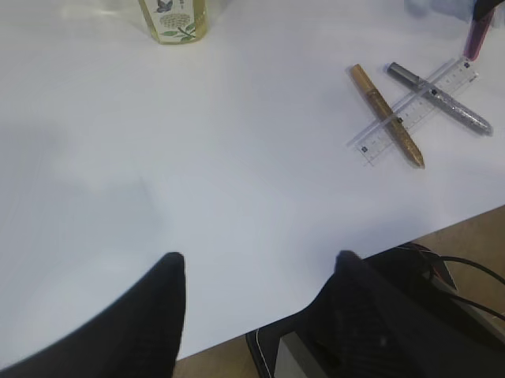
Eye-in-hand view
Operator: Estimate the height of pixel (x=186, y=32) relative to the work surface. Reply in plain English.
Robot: Measured up from the work surface, pixel (x=186, y=32) is at 2.5 cm.
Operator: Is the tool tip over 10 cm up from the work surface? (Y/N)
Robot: Y
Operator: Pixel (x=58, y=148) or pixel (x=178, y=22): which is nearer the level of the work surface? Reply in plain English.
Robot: The one that's lower is pixel (x=58, y=148).
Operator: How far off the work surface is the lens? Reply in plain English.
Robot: The camera is 39.1 cm above the work surface.
